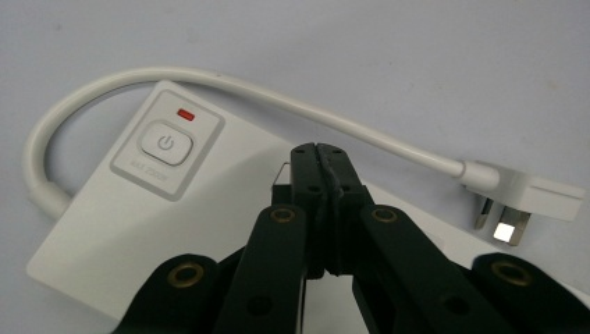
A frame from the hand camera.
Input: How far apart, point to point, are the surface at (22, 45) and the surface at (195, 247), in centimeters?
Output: around 13.4 centimeters
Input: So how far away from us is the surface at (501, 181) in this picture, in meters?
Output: around 0.134 meters
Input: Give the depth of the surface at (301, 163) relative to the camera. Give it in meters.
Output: around 0.093 meters
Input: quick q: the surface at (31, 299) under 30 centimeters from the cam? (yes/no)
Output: yes
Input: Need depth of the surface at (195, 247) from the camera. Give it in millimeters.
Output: around 110 millimeters
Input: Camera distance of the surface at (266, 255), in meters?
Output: around 0.060 meters
